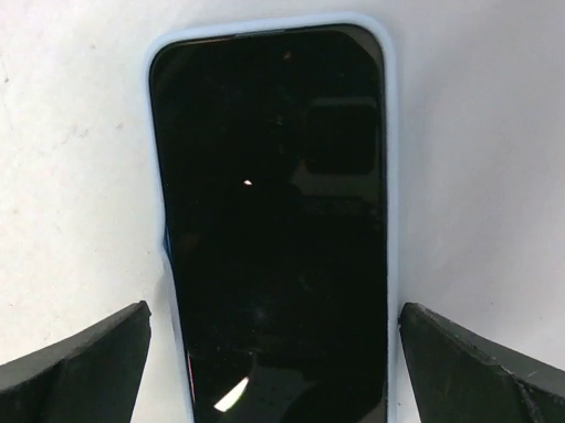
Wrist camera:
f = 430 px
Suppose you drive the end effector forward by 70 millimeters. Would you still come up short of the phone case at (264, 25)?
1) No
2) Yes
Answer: 1) No
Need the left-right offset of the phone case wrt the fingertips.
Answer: 3 millimeters left
